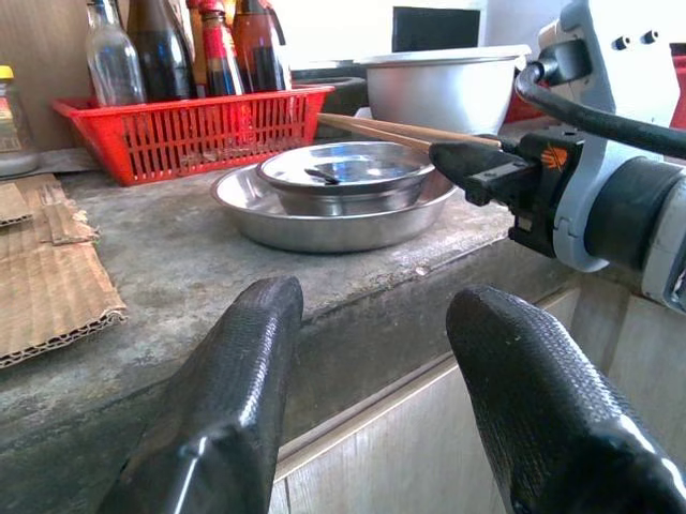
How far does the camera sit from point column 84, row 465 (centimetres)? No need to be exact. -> roughly 17 centimetres
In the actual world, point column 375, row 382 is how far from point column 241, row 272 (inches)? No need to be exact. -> roughly 4 inches
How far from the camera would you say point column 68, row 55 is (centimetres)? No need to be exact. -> roughly 56 centimetres
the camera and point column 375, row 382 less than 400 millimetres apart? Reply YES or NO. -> YES
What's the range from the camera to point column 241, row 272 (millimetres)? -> roughly 264 millimetres
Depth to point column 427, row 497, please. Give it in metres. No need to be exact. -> roughly 0.37 metres
